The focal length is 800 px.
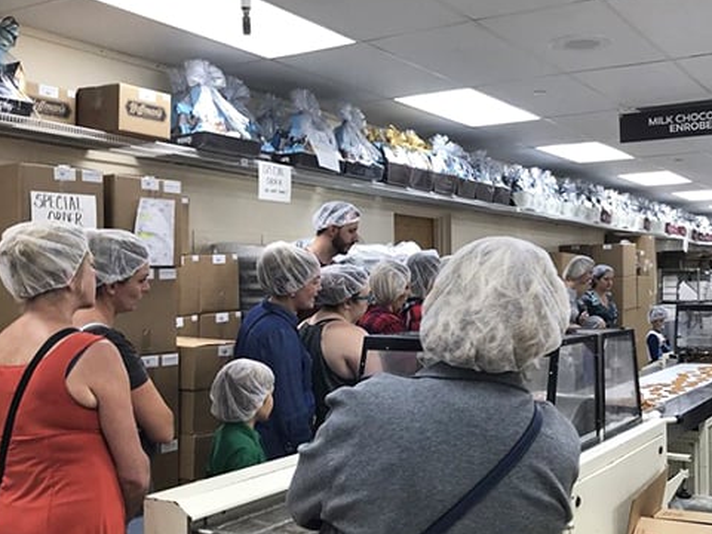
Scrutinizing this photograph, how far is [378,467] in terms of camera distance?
109 cm

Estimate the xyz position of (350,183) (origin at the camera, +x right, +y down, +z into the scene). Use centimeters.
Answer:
(-3, -51, 491)

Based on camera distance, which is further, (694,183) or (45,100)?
(694,183)

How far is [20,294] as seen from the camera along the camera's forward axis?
78.1 inches

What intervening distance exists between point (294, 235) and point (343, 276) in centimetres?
219

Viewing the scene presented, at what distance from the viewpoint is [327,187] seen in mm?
5317

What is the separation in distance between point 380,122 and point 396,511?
4.99 m

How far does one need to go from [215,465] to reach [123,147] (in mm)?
1714

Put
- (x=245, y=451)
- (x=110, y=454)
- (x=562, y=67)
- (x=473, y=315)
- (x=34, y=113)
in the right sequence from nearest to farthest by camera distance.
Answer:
(x=473, y=315)
(x=110, y=454)
(x=245, y=451)
(x=34, y=113)
(x=562, y=67)

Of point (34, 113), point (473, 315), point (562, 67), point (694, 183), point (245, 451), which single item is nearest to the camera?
point (473, 315)

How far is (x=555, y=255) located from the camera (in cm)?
866

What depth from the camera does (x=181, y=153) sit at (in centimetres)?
390

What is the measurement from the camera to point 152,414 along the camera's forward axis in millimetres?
2102

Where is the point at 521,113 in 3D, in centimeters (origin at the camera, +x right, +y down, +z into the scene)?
(118, -110, 567)

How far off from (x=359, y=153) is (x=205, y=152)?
120 cm

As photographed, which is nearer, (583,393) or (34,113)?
(583,393)

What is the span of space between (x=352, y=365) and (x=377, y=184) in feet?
7.73

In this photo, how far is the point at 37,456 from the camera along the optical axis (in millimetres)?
1830

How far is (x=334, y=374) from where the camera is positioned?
287 cm

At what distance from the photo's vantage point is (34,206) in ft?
9.38

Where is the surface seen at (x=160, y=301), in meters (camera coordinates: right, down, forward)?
(-0.79, 0.14, 3.29)

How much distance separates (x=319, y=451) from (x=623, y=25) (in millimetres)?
3320

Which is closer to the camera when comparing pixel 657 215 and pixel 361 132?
pixel 361 132
